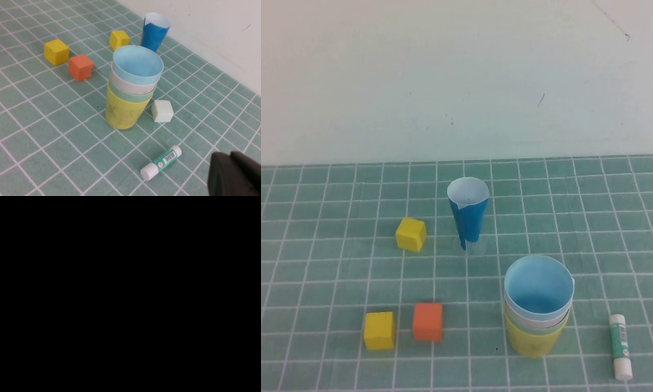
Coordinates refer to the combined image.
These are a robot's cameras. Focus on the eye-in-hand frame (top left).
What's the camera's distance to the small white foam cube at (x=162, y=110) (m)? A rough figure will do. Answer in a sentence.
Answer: From the viewpoint of this photo, the small white foam cube at (x=162, y=110) is 0.50 m away.
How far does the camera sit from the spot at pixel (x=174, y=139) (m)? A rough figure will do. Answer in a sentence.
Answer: From where the picture was taken, the spot at pixel (x=174, y=139) is about 0.49 m away.
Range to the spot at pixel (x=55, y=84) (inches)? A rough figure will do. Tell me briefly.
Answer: The spot at pixel (x=55, y=84) sits 20 in from the camera.
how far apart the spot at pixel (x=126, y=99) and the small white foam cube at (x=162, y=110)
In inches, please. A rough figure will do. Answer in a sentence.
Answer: The vector from the spot at pixel (x=126, y=99) to the small white foam cube at (x=162, y=110) has a length of 5 in.
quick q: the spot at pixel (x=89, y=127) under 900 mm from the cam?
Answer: yes
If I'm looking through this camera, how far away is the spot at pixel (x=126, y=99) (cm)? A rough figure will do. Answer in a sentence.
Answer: Measured from the camera, the spot at pixel (x=126, y=99) is 39 cm away.
